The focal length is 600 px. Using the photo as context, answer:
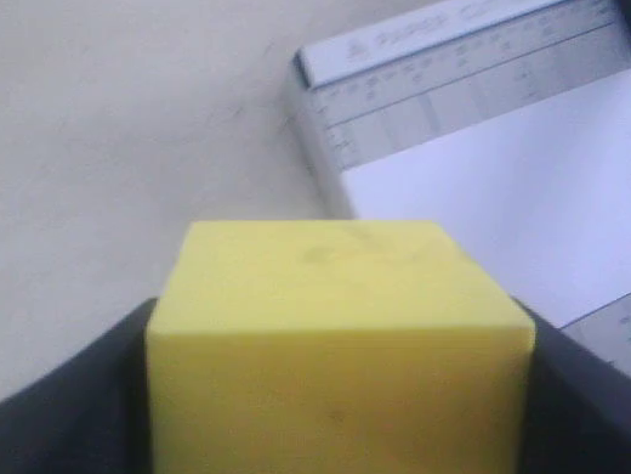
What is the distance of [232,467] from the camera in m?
0.096

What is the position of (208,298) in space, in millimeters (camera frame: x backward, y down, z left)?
(-102, 10, 18)

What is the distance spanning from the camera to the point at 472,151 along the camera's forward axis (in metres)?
0.287

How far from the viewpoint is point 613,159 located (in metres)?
0.303

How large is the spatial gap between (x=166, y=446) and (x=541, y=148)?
0.833 feet

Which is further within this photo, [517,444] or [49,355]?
[49,355]

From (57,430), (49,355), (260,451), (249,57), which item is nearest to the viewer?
(57,430)

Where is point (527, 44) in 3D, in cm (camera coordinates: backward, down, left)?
(-30.1, -9.8, -10.8)

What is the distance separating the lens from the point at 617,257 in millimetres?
294

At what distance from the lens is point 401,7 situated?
33.2 centimetres

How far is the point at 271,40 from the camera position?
12.32 inches

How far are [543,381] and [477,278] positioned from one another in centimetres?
2.4

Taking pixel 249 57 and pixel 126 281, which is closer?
pixel 126 281

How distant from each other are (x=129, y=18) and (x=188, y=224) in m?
0.108

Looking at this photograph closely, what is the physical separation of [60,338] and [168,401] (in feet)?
0.661

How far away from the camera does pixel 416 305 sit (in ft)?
0.330

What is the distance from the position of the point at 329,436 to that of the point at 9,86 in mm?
259

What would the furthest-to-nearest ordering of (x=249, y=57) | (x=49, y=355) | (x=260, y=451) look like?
(x=249, y=57) > (x=49, y=355) > (x=260, y=451)

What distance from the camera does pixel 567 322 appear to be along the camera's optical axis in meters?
0.283

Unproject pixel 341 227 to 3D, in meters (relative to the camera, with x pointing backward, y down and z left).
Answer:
(-0.136, -0.002, -0.006)

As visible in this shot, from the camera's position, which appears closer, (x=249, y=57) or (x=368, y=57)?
(x=368, y=57)

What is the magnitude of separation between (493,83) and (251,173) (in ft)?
0.422

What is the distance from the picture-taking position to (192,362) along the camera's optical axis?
0.092 metres
